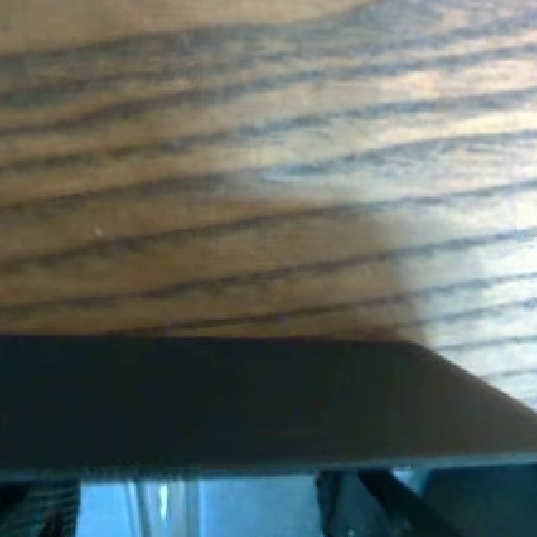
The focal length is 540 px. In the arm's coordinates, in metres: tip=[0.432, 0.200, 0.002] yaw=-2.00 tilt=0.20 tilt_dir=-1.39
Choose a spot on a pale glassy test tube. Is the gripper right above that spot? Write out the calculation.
Pale glassy test tube: pixel (164, 522)
Spot straight below the gripper: (187, 416)
Gap right in the image ~ -0.005 m
Gap up in the image ~ -0.028 m
Image right, in the arm's axes = (cos(yaw), sin(yaw)) = (cos(-2.00), sin(-2.00)) = (-0.416, -0.909)
Image up, in the arm's axes = (-sin(yaw), cos(yaw)) = (0.909, -0.416)
Move = gap right * image right + gap up * image up = -0.005 * (-0.416, -0.909) + (-0.028) * (0.909, -0.416) = (-0.023, 0.016) m
Target = tip + move = (0.432, 0.200) + (-0.023, 0.016) = (0.409, 0.216) m
Distance to move = sqrt((-0.023)**2 + 0.016**2) = 0.028 m
Lined up (within 0.02 m)? 0.028 >= 0.02, so no
